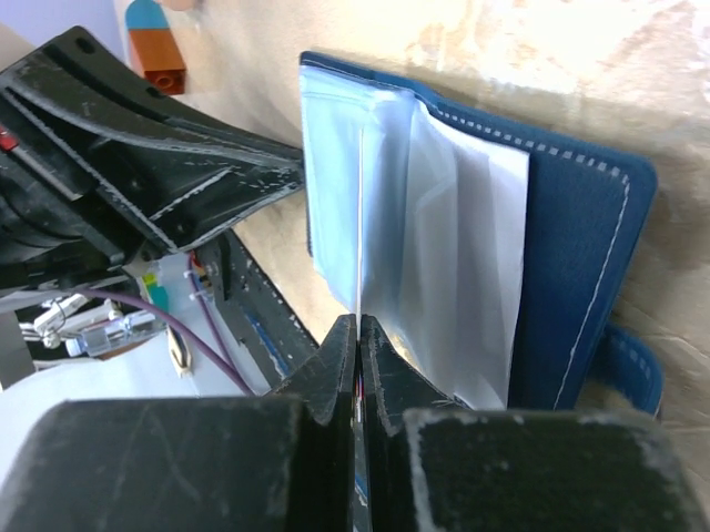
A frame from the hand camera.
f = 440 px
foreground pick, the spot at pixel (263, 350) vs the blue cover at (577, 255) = blue cover at (577, 255)
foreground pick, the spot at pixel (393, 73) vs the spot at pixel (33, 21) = spot at pixel (393, 73)
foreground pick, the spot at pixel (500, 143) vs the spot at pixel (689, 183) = spot at pixel (689, 183)
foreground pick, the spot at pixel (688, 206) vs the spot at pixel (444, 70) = spot at pixel (688, 206)
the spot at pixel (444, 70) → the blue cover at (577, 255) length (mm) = 69
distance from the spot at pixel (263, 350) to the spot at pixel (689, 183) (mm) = 328
